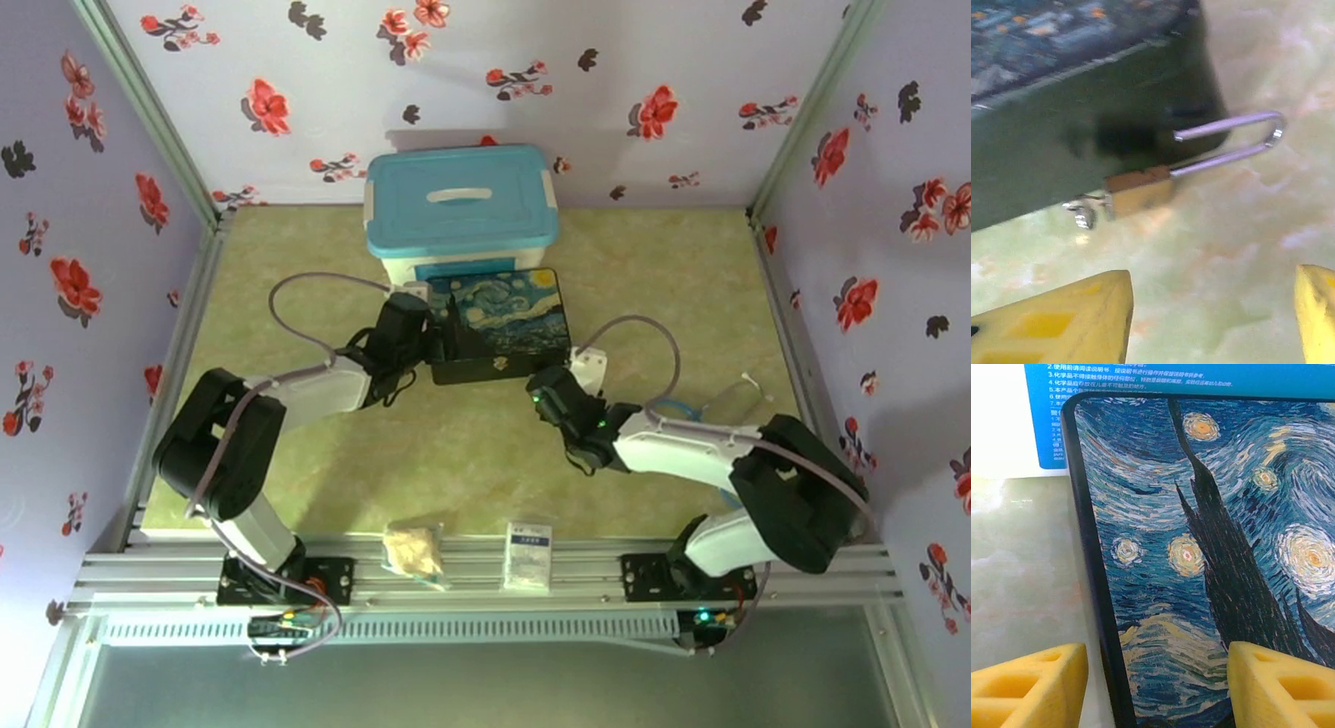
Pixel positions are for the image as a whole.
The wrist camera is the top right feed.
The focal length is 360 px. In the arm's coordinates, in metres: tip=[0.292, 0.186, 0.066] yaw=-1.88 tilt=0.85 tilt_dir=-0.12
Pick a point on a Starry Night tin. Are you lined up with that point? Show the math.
Starry Night tin: pixel (1040, 45)
Where the gripper would land if it went straight down: (1243, 287)
Error right in the image: about -0.039 m
Error up in the image: about 0.061 m
Image right, in the arm's axes = (cos(yaw), sin(yaw)) = (cos(-1.88), sin(-1.88)) = (-0.304, -0.953)
Image up, in the arm's axes = (-sin(yaw), cos(yaw)) = (0.953, -0.304)
Move = error right * image right + error up * image up = -0.039 * (-0.304, -0.953) + 0.061 * (0.953, -0.304) = (0.070, 0.019) m
Target = tip + move = (0.292, 0.186) + (0.070, 0.019) = (0.362, 0.205) m
Distance to move = sqrt(0.070^2 + 0.019^2) = 0.073 m
Lined up (within 0.02 m)? 0.073 >= 0.02, so no
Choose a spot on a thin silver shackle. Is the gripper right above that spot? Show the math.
Thin silver shackle: pixel (1258, 138)
Where the gripper would land if it went straight down: (1243, 287)
Error right in the image: about 0.011 m
Error up in the image: about 0.064 m
Image right, in the arm's axes = (cos(yaw), sin(yaw)) = (cos(-1.88), sin(-1.88)) = (-0.304, -0.953)
Image up, in the arm's axes = (-sin(yaw), cos(yaw)) = (0.953, -0.304)
Move = error right * image right + error up * image up = 0.011 * (-0.304, -0.953) + 0.064 * (0.953, -0.304) = (0.058, -0.030) m
Target = tip + move = (0.292, 0.186) + (0.058, -0.030) = (0.350, 0.156) m
Distance to move = sqrt(0.058^2 + (-0.030)^2) = 0.065 m
Lined up (within 0.02 m)? 0.065 >= 0.02, so no
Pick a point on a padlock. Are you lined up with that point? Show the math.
Padlock: pixel (1138, 191)
Where the gripper would land if it went straight down: (1243, 287)
Error right in the image: about -0.034 m
Error up in the image: about 0.034 m
Image right, in the arm's axes = (cos(yaw), sin(yaw)) = (cos(-1.88), sin(-1.88)) = (-0.304, -0.953)
Image up, in the arm's axes = (-sin(yaw), cos(yaw)) = (0.953, -0.304)
Move = error right * image right + error up * image up = -0.034 * (-0.304, -0.953) + 0.034 * (0.953, -0.304) = (0.043, 0.022) m
Target = tip + move = (0.292, 0.186) + (0.043, 0.022) = (0.335, 0.208) m
Distance to move = sqrt(0.043^2 + 0.022^2) = 0.048 m
Lined up (within 0.02 m)? 0.048 >= 0.02, so no
